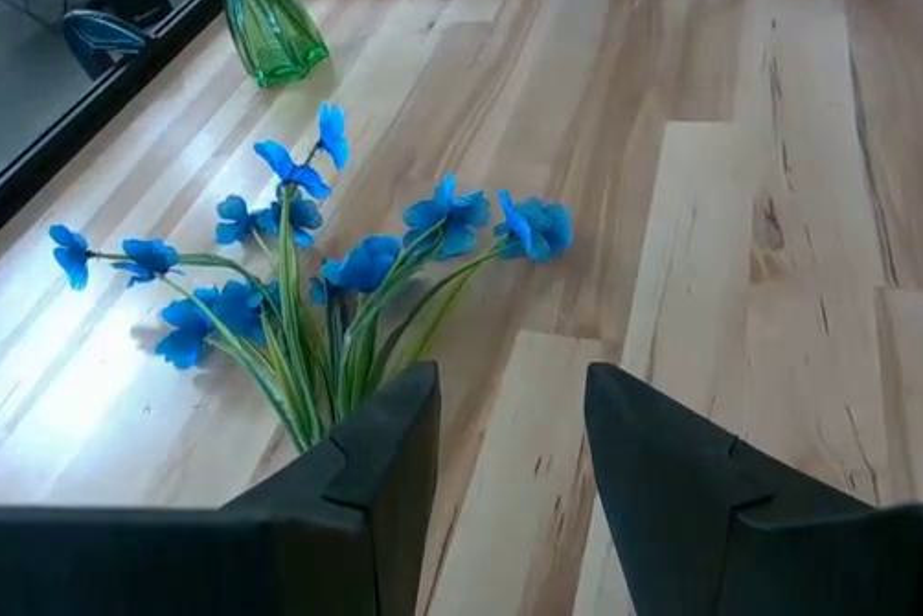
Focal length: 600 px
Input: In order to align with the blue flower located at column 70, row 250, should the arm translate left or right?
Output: left
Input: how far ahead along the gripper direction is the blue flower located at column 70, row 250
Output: about 18.1 centimetres
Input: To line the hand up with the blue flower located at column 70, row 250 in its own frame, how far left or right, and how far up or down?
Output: 20.4 centimetres left / 2.5 centimetres down
